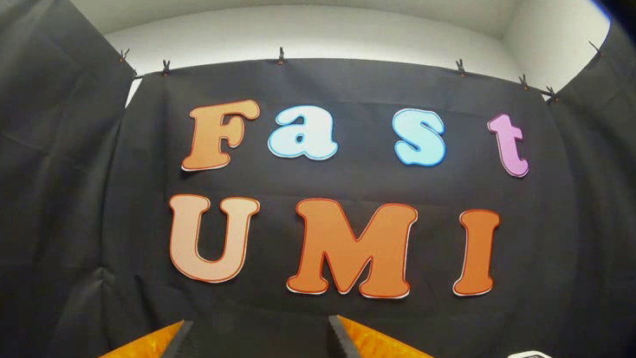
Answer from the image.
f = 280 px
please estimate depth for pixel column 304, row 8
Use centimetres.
207.5 centimetres
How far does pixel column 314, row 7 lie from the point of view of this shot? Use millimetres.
2079 millimetres
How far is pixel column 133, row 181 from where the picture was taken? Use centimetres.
87.6 centimetres
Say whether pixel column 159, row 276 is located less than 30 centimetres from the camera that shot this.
no
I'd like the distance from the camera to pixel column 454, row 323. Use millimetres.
672 millimetres
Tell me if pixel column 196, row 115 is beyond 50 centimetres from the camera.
yes
